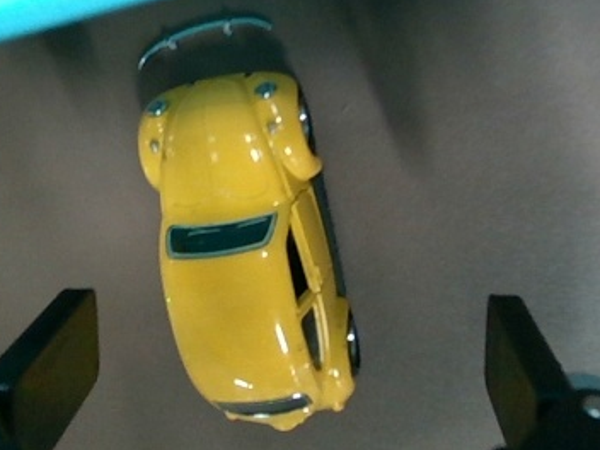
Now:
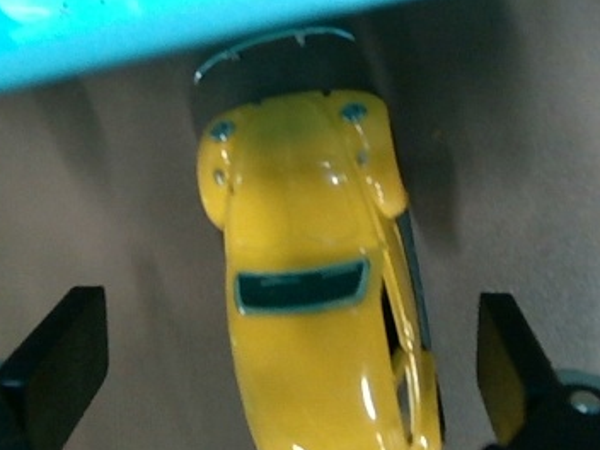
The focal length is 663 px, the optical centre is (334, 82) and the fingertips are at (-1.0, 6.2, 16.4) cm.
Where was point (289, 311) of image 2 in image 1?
[210, 256]
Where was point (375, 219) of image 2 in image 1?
[284, 179]
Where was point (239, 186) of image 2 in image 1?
[170, 153]
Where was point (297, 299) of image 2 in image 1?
[216, 246]
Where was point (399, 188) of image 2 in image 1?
[308, 153]
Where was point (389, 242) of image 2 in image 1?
[299, 199]
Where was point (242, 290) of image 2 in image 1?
[173, 240]
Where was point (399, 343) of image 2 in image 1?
[307, 285]
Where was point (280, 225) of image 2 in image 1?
[203, 185]
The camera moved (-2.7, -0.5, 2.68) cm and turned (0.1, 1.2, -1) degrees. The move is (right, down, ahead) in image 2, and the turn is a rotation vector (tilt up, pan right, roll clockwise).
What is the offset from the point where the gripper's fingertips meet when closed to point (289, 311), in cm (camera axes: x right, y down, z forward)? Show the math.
Same point in image 1: (210, 256)
Lens distortion: small
With the camera's turn undone = (210, 256) rotated by (-0.1, -1.2, 1) degrees = (192, 256)
Shift in x = 192 - 289 = -97 px
Pixels from centre = 192 - 334 = -142 px
Depth = (focal length × move right - pixels from centre × move ahead) / shift = (663 × (-2.7) - (-142) × 2.68) / (-97) = (-1790.1 - (-380.56)) / (-97) = -1409.54 / (-97) = 14.5 cm
Right of the camera = (x - centre x) × depth / focal length = (289 - 334) × 14.5 / 663 = -1.0 cm
Down from the camera = (y - centre y) × depth / focal length = (311 - 82) × 14.5 / 663 = 5.0 cm
From the fingertips = (right, down, depth) - fingertips = (-1.0, 5.0, 14.5) - (-1.0, 6.2, 16.4) = (0.0, -1.2, -1.9) cm
Would the fingertips close on that exact spot? maybe
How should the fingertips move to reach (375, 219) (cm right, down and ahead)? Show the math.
Same point in image 1: (284, 179)
Lens distortion: small
With the camera's turn undone = (284, 179) rotated by (-0.1, -1.2, 1) degrees = (268, 179)
Shift in x = 268 - 375 = -107 px
Pixels from centre = 268 - 334 = -66 px
Depth = (focal length × move right - pixels from centre × move ahead) / shift = (663 × (-2.7) - (-66) × 2.68) / (-107) = (-1790.1 - (-176.88)) / (-107) = -1613.22 / (-107) = 15.1 cm
Right of the camera = (x - centre x) × depth / focal length = (375 - 334) × 15.1 / 663 = 0.9 cm
Down from the camera = (y - centre y) × depth / focal length = (219 - 82) × 15.1 / 663 = 3.1 cm
From the fingertips = (right, down, depth) - fingertips = (0.9, 3.1, 15.1) - (-1.0, 6.2, 16.4) = (1.9, -3.1, -1.3) cm
Would the fingertips close on that exact spot? no
